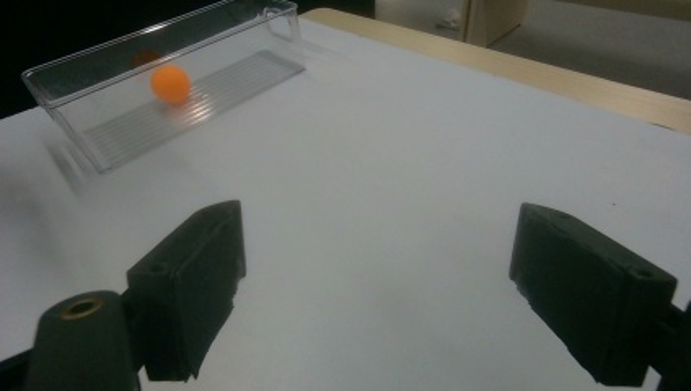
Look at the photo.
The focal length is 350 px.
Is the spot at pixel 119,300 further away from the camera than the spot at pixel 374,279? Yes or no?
no
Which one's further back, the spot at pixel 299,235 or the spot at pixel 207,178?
Of the spot at pixel 299,235 and the spot at pixel 207,178, the one farther from the camera is the spot at pixel 207,178.
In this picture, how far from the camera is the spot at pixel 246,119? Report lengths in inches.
The spot at pixel 246,119 lies at roughly 14.5 inches from the camera.
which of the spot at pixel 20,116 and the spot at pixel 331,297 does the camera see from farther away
Between the spot at pixel 20,116 and the spot at pixel 331,297, the object deeper in the scene is the spot at pixel 20,116.
